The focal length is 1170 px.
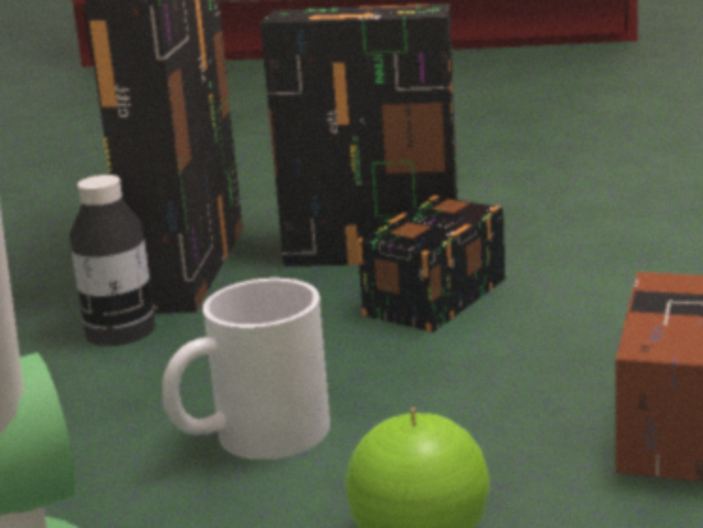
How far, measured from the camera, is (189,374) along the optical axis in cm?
86.3

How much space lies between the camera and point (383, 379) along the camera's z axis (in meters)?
0.830

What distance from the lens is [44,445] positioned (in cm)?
56.5

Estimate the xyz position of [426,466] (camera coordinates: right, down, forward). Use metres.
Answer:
(0.039, 0.104, 0.609)

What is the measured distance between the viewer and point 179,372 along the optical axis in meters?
0.720

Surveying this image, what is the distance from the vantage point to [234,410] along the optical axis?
2.432 feet

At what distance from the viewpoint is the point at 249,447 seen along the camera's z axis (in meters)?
0.747

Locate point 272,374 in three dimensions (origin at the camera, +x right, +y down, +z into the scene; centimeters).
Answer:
(-4.8, 6.7, 72.6)

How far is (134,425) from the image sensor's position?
0.802 m

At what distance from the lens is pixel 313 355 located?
2.428ft

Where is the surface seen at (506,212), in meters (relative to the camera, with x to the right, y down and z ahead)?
(0.149, -0.050, 1.121)

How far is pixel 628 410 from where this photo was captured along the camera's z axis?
67.9 cm

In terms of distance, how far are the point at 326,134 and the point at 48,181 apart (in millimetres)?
454
